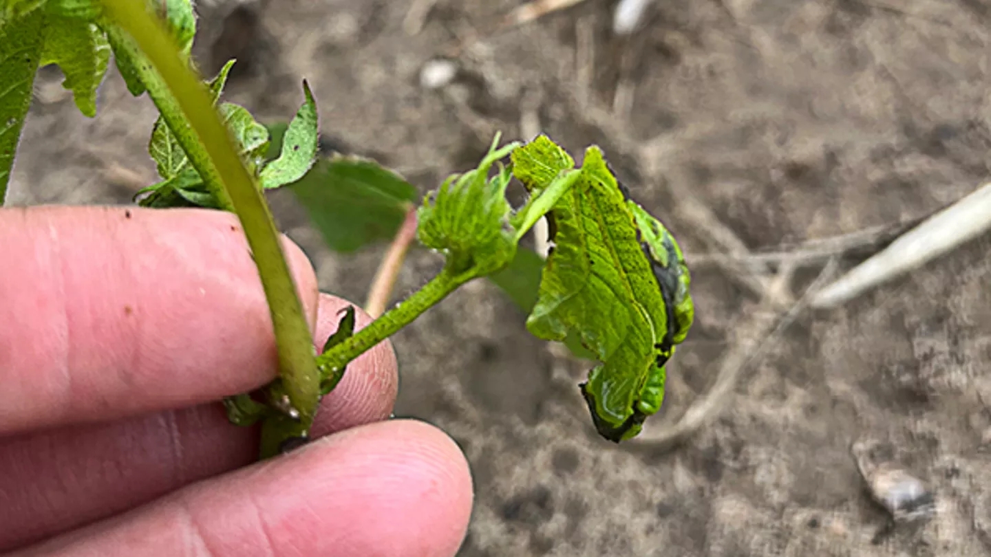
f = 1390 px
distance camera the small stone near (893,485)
16 centimeters.

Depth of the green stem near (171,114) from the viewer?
11 centimeters.

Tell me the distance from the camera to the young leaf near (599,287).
12 centimeters.

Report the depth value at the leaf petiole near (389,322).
11 centimeters.

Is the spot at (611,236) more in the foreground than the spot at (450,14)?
Yes.

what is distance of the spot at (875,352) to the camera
17 centimeters.

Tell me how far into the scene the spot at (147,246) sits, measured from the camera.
12 centimeters.

